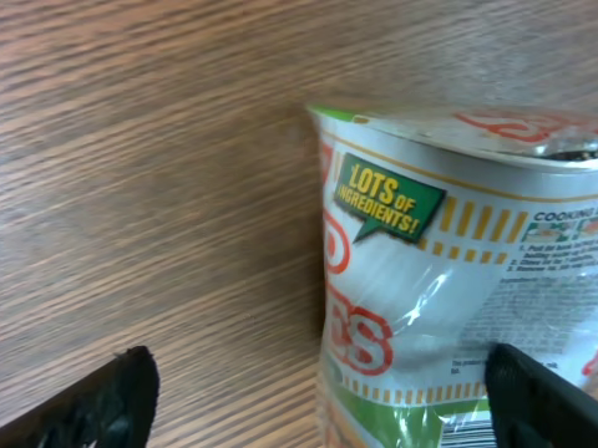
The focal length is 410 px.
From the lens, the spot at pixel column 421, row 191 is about 9.1cm away.
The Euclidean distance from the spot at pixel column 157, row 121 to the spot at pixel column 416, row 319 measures 10.0cm.
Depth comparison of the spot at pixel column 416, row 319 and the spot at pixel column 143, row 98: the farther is the spot at pixel column 143, row 98.
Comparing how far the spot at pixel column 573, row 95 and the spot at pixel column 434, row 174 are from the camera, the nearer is the spot at pixel column 434, row 174.
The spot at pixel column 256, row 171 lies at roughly 14.3cm from the camera.
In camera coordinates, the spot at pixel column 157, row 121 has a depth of 13.3cm.
